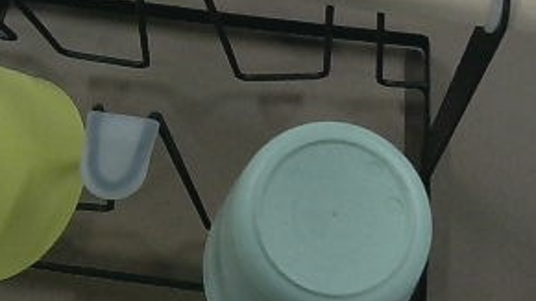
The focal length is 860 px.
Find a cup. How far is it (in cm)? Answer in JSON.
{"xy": [318, 240], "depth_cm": 24.3}
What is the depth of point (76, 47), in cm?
43.6
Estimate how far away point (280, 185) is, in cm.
24.8
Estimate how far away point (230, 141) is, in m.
0.41
